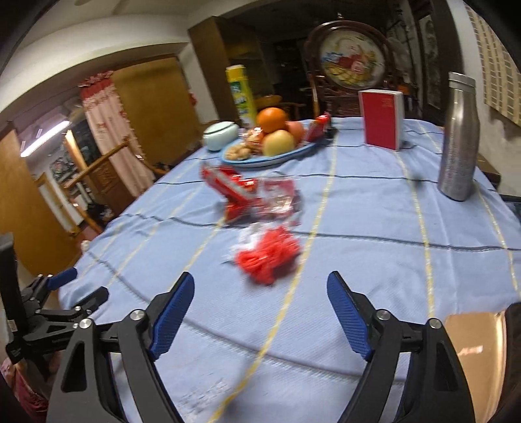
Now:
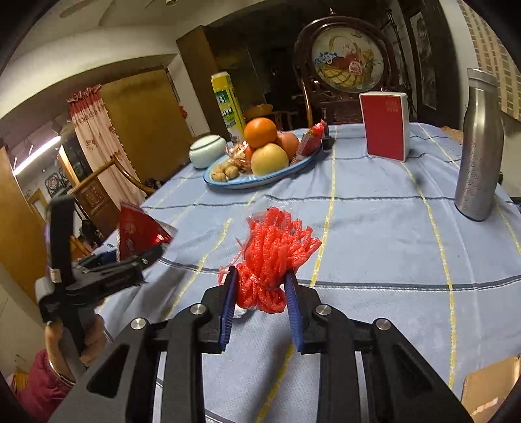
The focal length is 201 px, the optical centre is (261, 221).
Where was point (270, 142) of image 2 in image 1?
[280, 128]
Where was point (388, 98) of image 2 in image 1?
[384, 95]
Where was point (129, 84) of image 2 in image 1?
[140, 71]
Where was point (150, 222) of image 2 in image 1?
moved
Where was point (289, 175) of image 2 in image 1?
[296, 157]
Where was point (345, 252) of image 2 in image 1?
[339, 214]
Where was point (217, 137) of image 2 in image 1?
[231, 123]
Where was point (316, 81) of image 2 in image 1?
[323, 77]
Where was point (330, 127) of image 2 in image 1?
[333, 119]
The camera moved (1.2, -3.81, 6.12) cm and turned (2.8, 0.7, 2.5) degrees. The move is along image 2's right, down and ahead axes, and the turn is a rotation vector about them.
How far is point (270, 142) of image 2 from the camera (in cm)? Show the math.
Match in image 1: (280, 128)
Lens distortion: too large to triangulate
Depth by eye ≈ 40.7 cm
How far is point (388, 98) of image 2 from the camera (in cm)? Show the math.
Match in image 1: (384, 95)
Lens distortion: too large to triangulate
Depth by eye ≈ 27.4 cm
